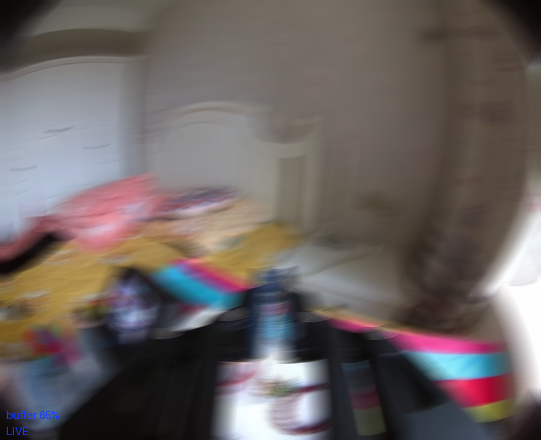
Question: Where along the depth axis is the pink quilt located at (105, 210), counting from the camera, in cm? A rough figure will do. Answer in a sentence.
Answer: That's 80 cm.

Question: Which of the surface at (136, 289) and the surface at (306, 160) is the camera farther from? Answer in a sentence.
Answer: The surface at (306, 160), it's more distant.

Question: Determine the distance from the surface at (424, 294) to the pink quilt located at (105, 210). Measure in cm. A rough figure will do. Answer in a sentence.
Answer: They're about 144 cm apart.

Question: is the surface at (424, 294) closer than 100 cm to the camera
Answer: yep

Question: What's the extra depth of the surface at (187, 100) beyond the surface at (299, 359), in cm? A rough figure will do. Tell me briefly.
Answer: by 117 cm

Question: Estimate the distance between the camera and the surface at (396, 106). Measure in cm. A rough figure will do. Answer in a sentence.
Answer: It's about 70 cm away.

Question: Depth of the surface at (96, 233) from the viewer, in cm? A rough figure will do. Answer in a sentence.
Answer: Its depth is about 74 cm.

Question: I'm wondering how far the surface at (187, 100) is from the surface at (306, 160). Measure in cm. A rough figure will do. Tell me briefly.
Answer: roughly 103 cm

